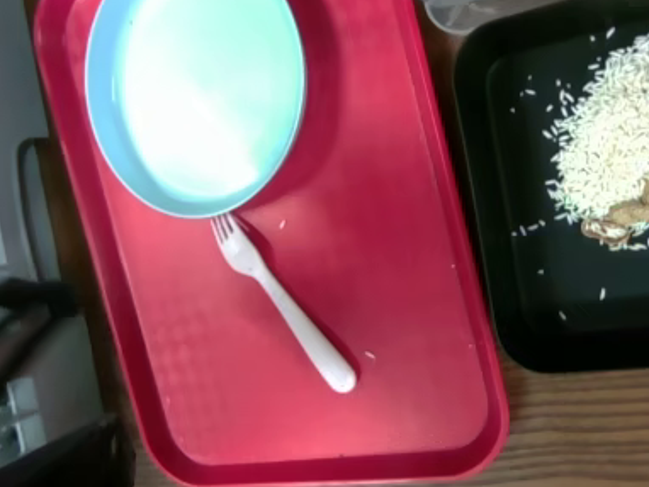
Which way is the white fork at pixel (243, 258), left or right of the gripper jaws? Left.
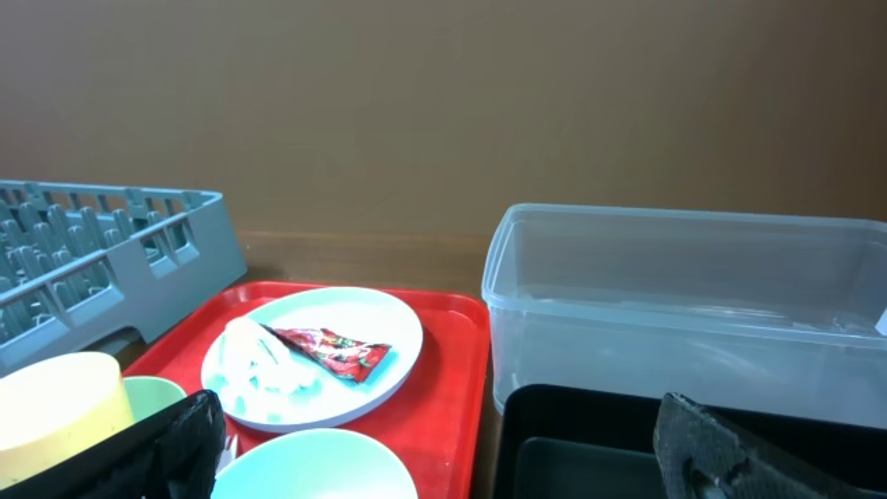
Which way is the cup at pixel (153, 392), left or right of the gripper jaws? Left.
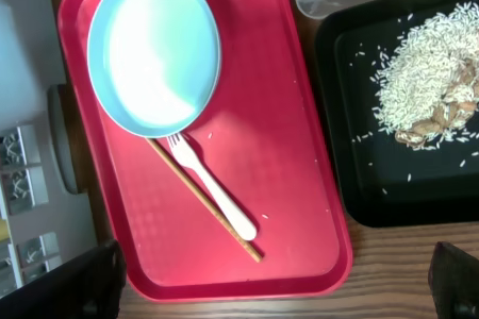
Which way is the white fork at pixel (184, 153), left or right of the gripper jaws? Left.
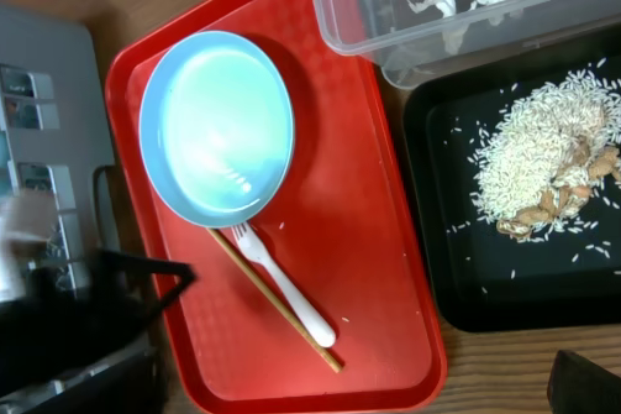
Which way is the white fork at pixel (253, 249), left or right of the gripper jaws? Left.
